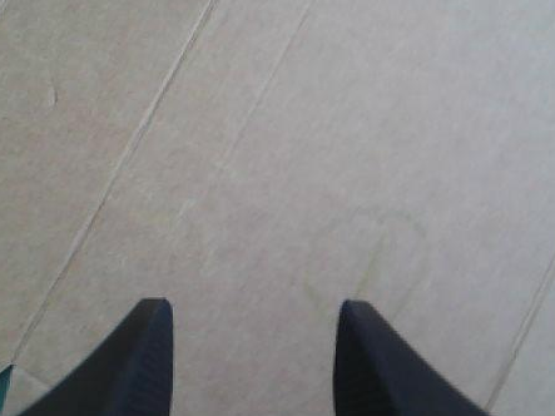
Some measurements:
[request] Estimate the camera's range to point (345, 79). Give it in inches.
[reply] Somewhere near 11.0 inches.
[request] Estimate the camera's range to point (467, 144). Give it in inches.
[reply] Somewhere near 10.6 inches.
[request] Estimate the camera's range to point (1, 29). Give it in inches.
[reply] Somewhere near 11.8 inches.
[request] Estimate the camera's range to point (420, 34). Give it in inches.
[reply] Somewhere near 11.0 inches.
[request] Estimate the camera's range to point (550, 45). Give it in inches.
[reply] Somewhere near 10.7 inches.
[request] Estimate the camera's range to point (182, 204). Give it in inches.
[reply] Somewhere near 10.9 inches.
